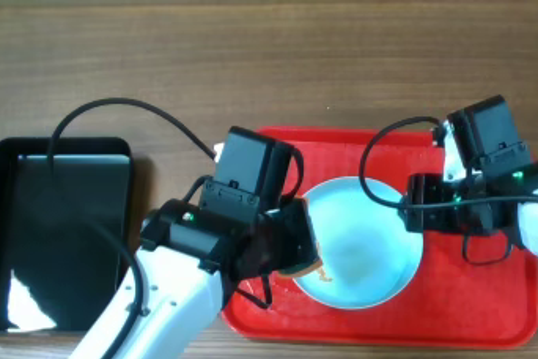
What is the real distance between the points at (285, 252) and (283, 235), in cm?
2.1
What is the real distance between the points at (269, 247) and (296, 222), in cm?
6.9
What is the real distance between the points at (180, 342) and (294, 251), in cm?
22.4
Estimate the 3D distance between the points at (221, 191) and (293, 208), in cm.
12.7
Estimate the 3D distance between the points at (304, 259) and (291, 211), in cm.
4.9
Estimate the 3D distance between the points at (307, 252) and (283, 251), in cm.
2.5
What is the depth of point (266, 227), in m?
0.66
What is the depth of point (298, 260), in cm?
71.9
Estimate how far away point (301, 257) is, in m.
0.72
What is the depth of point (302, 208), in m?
0.71
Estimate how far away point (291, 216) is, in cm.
71.6
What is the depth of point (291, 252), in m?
0.72
